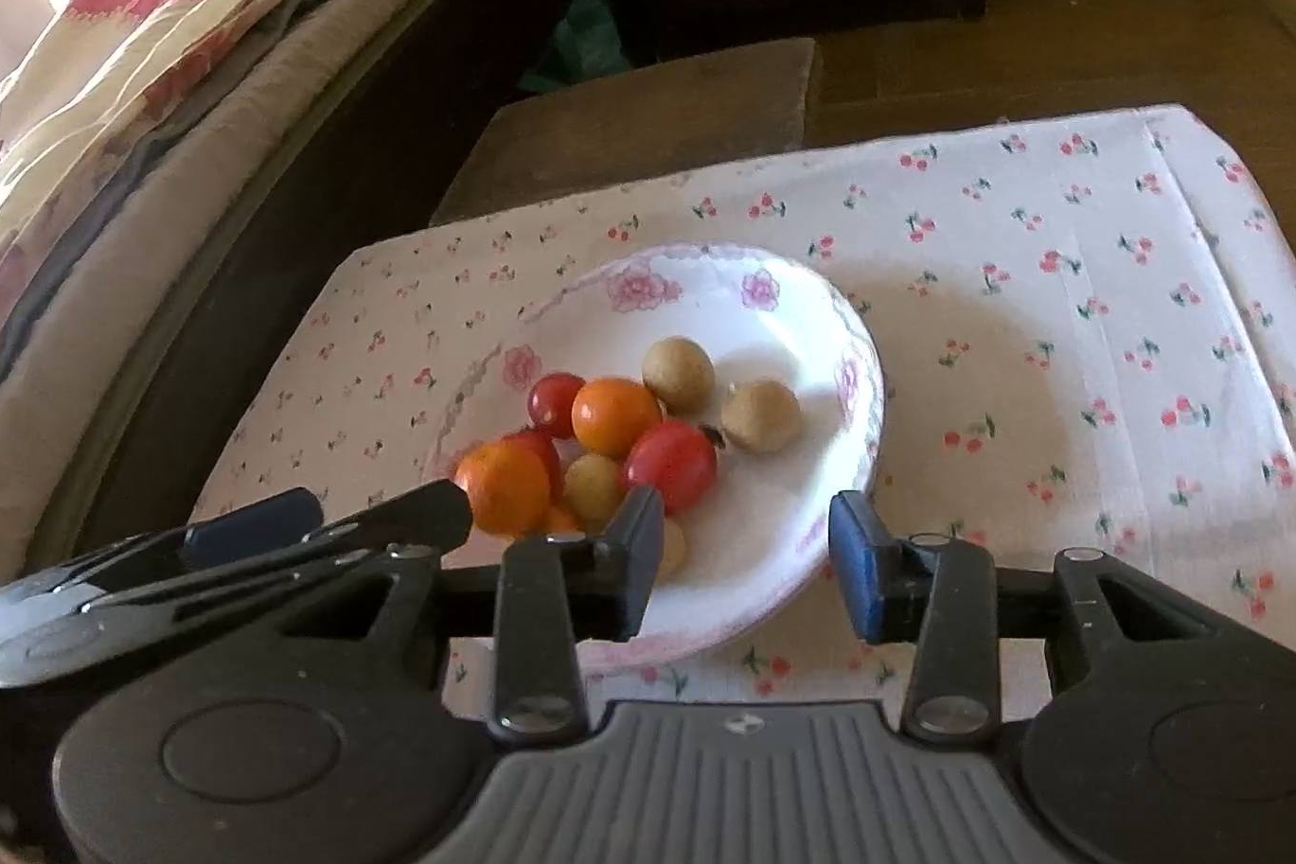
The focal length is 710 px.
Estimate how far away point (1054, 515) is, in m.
0.21
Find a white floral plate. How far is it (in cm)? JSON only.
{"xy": [760, 313], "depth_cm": 28.9}
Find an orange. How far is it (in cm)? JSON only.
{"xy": [612, 408], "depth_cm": 25.7}
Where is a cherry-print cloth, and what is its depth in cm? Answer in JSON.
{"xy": [1112, 364], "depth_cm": 24.1}
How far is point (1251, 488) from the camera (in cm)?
19.1
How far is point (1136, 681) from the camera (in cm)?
5.6
